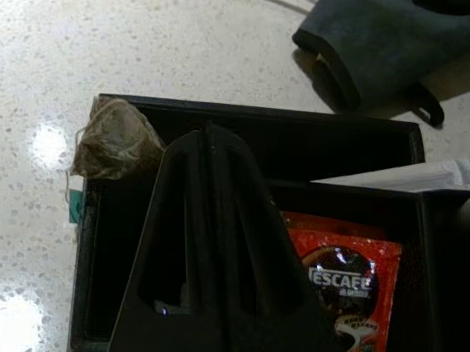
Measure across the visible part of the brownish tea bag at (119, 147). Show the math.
Physical size ≈ 3.4 cm
Opposite edges: (113, 179), (128, 102)
Size in pixels = √((128 - 113)² + (179 - 102)²) = 78 px
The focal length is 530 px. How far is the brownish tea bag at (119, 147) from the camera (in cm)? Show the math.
Depth = focal length × physical size / size in pixels = 530 × 3.4 / 78 = 23.1 cm
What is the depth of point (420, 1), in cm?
43.4
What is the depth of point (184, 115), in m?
0.260
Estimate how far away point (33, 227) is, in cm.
31.9
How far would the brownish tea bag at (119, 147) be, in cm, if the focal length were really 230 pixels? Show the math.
Depth = focal length × physical size / size in pixels = 230 × 3.4 / 78 = 10.0 cm
